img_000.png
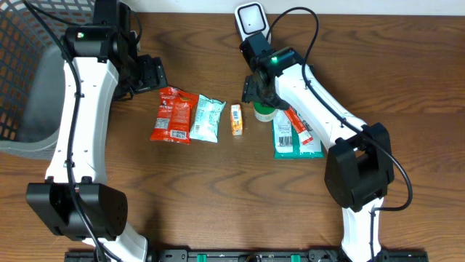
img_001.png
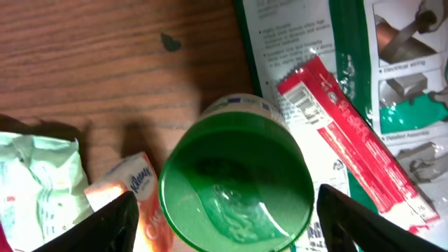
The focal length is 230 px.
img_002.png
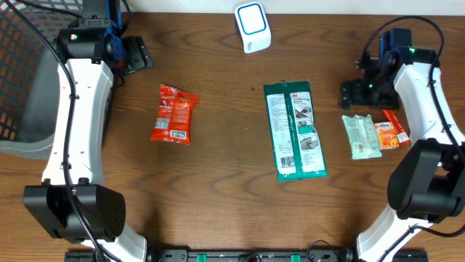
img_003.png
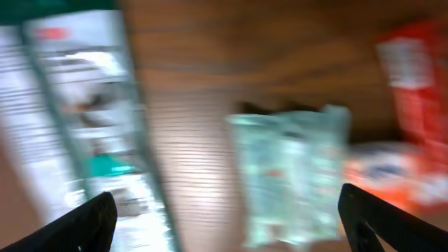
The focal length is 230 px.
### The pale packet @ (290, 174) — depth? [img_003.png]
Its depth is about 0.201 m.

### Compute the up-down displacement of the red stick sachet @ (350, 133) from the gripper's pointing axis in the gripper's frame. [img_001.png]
Nudge it 0.004 m up.

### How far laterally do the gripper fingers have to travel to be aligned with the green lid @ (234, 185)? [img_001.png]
That's 0.005 m right.

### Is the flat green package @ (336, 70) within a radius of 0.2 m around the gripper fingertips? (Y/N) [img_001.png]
Y

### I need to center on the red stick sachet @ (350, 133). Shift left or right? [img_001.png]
Right, as far as I can tell.

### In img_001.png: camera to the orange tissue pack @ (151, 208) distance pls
Roughly 0.155 m.

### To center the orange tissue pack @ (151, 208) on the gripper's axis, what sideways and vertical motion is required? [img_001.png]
Translate 0.048 m left and 0.046 m down.

